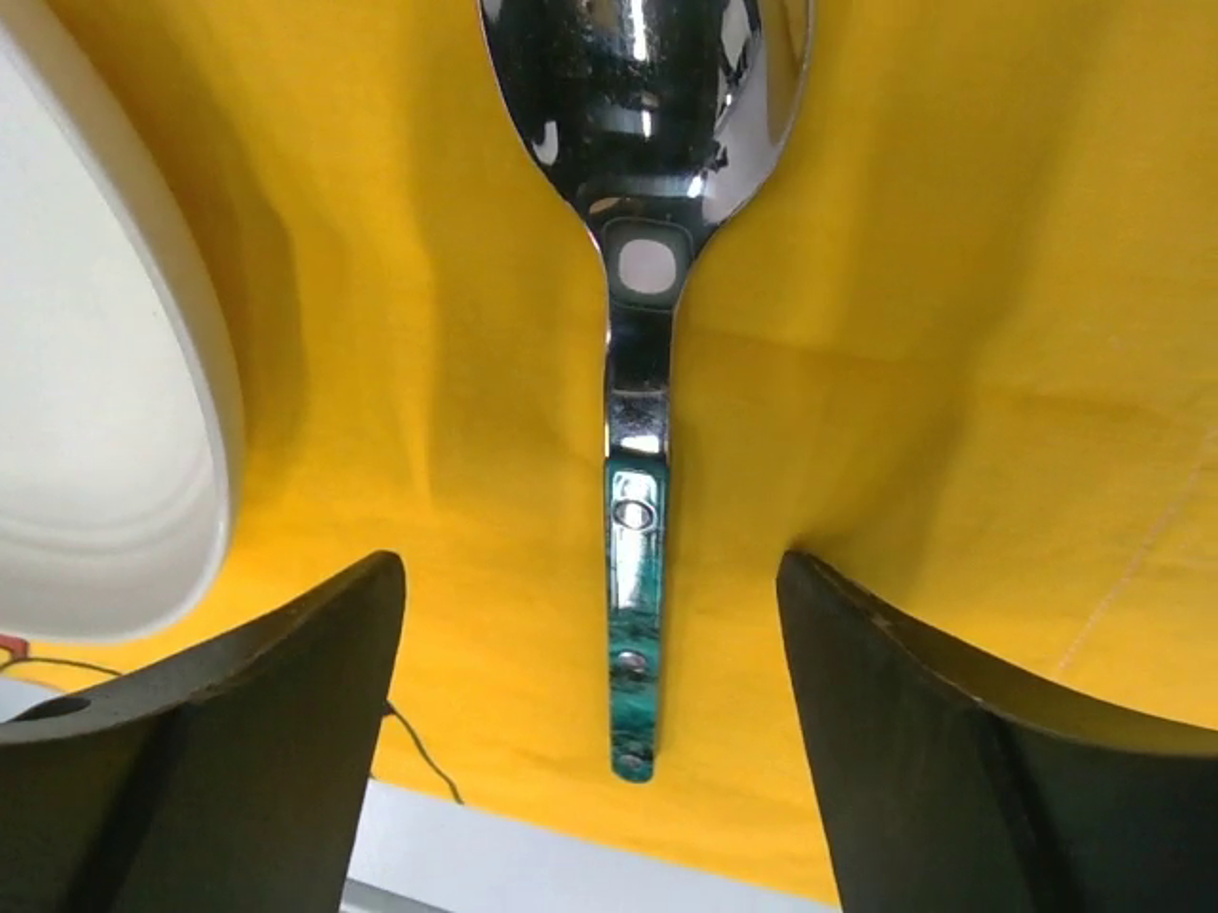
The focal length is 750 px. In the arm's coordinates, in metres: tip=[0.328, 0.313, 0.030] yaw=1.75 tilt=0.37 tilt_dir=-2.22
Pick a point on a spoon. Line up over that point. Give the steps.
Spoon: at (638, 476)
Where the gripper would land: (595, 550)
Error right in the picture ~ 0.008 m
Error up in the picture ~ 0.021 m
Picture right, in the arm's axes = (cos(yaw), sin(yaw)) = (cos(1.75), sin(1.75)) = (-0.178, 0.984)
Picture up, in the arm's axes = (-sin(yaw), cos(yaw)) = (-0.984, -0.178)
Move = error right * picture right + error up * picture up = 0.008 * (-0.178, 0.984) + 0.021 * (-0.984, -0.178) = (-0.022, 0.004) m
Goal = tip + move = (0.328, 0.313) + (-0.022, 0.004) = (0.306, 0.317) m
Length of the move = sqrt((-0.022)**2 + 0.004**2) = 0.022 m
Lined up already (within 0.02 m)? 0.022 >= 0.02, so no
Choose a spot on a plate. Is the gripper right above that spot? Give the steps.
Plate: at (96, 381)
Where the gripper would land: (595, 550)
Error right in the picture ~ -0.115 m
Error up in the picture ~ 0.022 m
Picture right, in the arm's axes = (cos(yaw), sin(yaw)) = (cos(1.75), sin(1.75)) = (-0.178, 0.984)
Picture up, in the arm's axes = (-sin(yaw), cos(yaw)) = (-0.984, -0.178)
Move = error right * picture right + error up * picture up = -0.115 * (-0.178, 0.984) + 0.022 * (-0.984, -0.178) = (-0.001, -0.117) m
Goal = tip + move = (0.328, 0.313) + (-0.001, -0.117) = (0.327, 0.196) m
Length of the move = sqrt((-0.001)**2 + (-0.117)**2) = 0.117 m
Lined up (within 0.02 m)? 0.117 >= 0.02, so no
